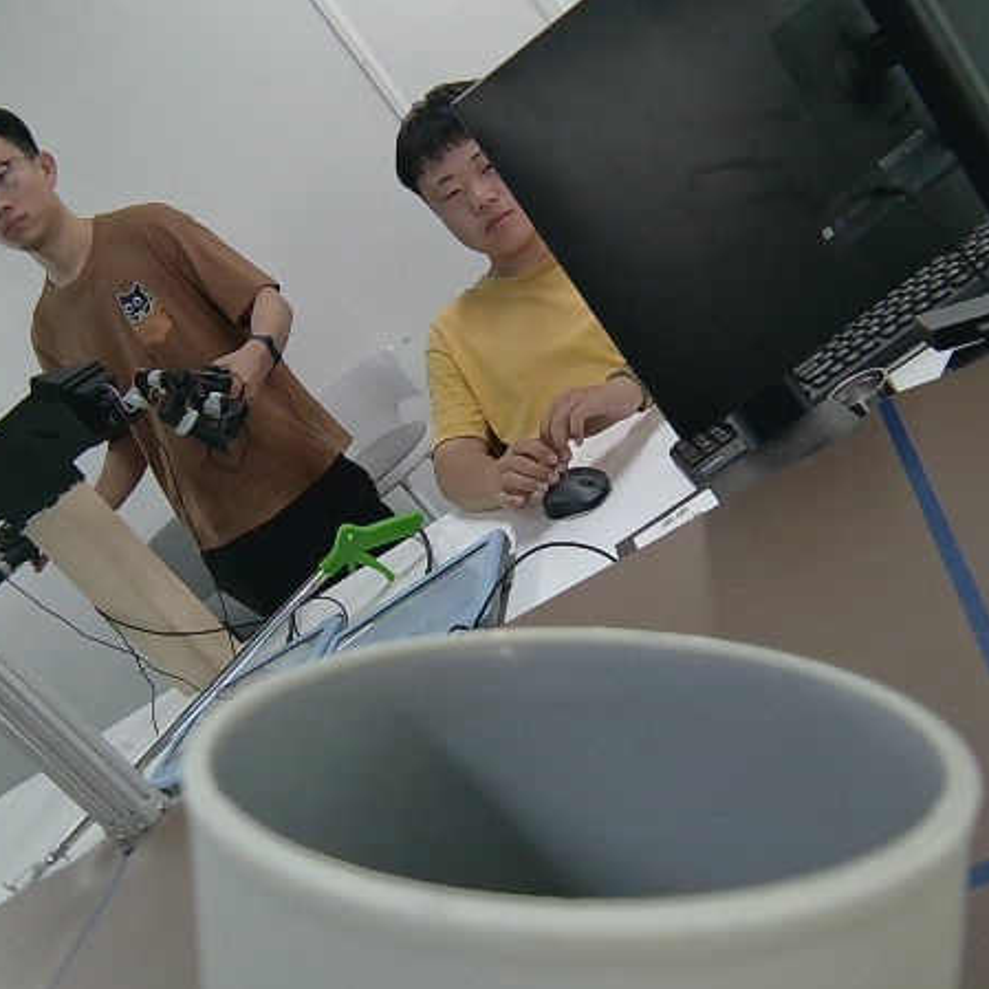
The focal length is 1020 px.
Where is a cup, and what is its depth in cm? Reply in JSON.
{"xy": [531, 833], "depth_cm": 16.5}
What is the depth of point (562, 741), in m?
0.160
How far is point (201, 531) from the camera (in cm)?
206.9
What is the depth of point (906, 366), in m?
0.972
